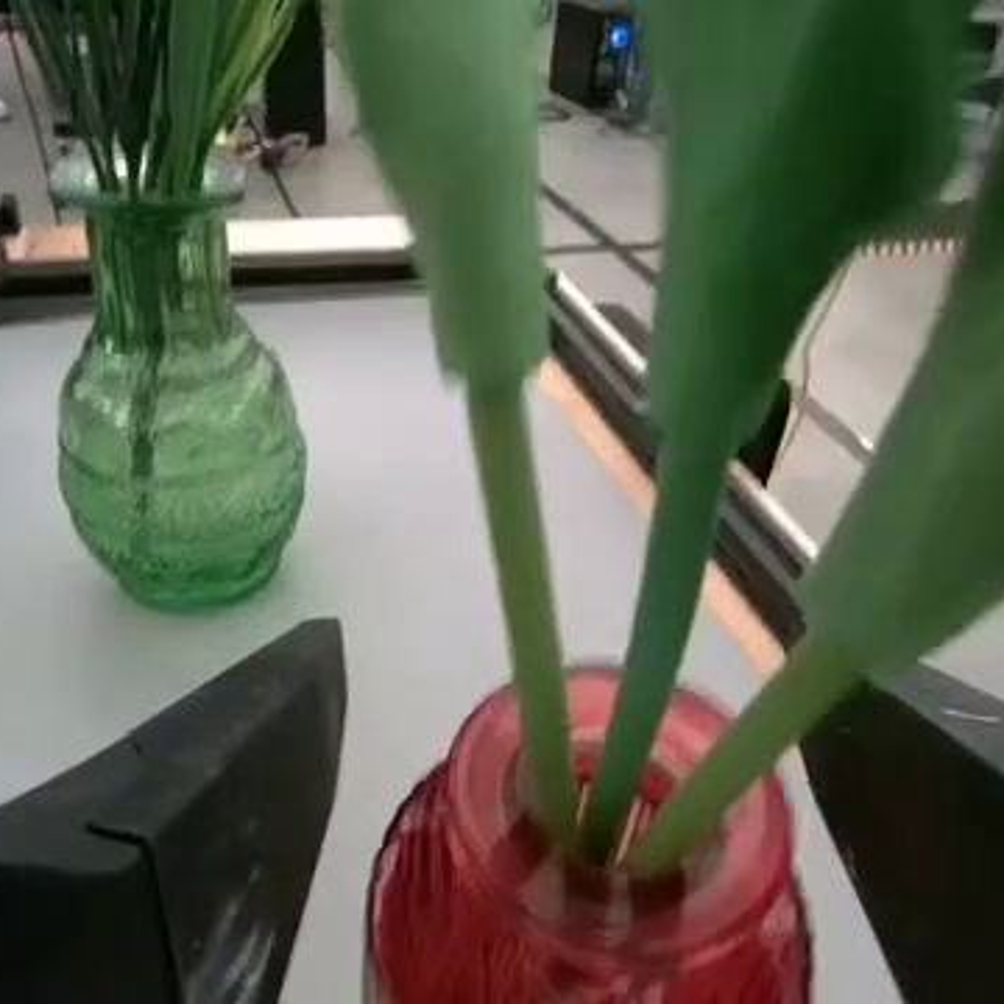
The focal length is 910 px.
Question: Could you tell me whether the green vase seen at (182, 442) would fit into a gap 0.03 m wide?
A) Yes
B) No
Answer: B

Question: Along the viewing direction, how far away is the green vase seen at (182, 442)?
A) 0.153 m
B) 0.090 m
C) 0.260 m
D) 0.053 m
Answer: C

